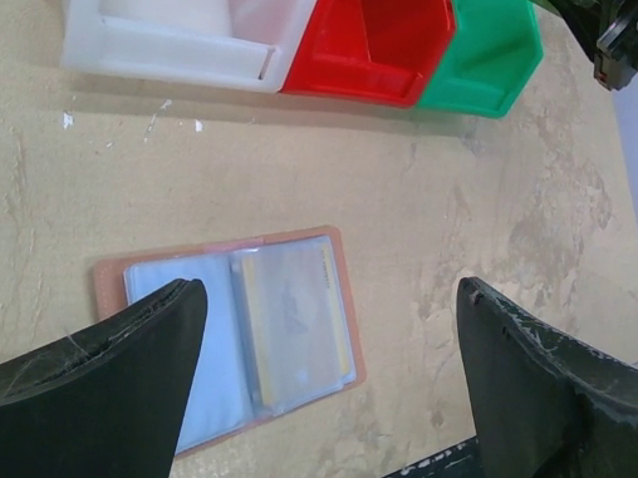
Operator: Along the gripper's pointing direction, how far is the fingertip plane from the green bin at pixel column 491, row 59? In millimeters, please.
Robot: 330 millimeters
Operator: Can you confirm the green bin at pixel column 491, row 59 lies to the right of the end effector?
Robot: Yep
